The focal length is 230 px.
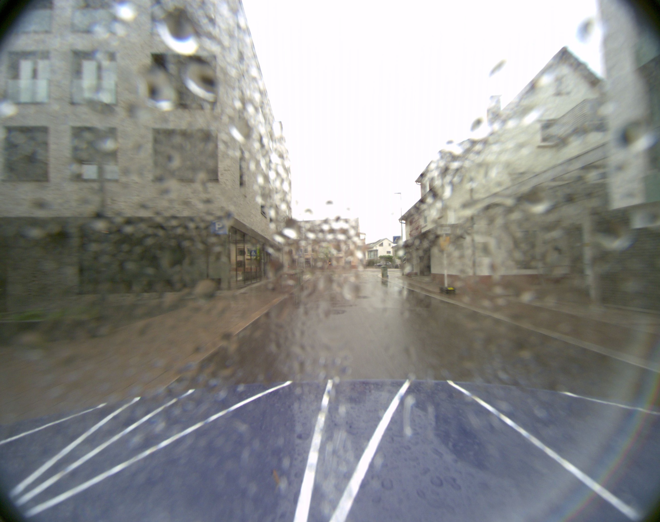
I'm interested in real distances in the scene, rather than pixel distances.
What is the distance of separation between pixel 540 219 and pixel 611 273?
316 centimetres

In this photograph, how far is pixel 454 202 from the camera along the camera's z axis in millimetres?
11926

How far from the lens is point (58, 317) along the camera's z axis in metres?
4.86

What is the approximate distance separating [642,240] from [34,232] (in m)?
25.3

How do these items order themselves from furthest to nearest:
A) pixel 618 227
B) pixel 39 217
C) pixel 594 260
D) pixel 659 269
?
pixel 39 217, pixel 594 260, pixel 618 227, pixel 659 269

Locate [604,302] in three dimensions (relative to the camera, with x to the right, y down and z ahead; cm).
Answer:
(1018, 146, 863)

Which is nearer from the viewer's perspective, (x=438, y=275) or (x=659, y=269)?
(x=659, y=269)

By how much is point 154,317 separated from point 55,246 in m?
9.54

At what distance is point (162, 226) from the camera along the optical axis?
11.8m

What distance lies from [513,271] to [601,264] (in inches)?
103

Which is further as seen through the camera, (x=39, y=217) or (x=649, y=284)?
(x=39, y=217)

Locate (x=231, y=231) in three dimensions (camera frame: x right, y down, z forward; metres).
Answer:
(-5.95, -1.90, 13.79)

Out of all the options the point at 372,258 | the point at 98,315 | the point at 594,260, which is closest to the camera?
the point at 98,315

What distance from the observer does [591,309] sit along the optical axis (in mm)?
8463

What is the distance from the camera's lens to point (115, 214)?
9944mm

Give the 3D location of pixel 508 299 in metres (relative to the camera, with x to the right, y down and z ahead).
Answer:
(7.05, 1.42, 9.23)

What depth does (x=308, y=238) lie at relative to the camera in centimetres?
5546

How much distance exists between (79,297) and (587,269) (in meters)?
23.1

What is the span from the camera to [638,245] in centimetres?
761

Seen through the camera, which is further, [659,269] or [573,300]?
[573,300]

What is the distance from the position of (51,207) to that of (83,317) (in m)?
8.78

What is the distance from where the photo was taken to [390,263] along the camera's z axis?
62.6 meters

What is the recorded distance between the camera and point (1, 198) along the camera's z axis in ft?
31.7
